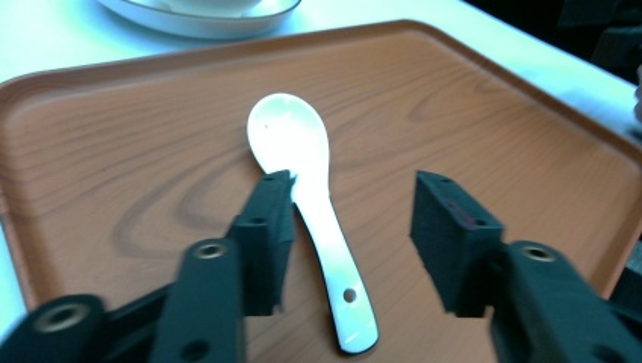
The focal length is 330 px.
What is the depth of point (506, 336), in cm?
6.3
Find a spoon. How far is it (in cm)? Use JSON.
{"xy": [286, 129], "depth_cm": 18.7}
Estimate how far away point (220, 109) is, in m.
0.207
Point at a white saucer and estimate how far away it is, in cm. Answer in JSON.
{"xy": [217, 26], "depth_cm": 23.5}
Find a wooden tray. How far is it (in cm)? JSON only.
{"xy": [130, 170], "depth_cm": 16.2}
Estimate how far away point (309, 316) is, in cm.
13.3
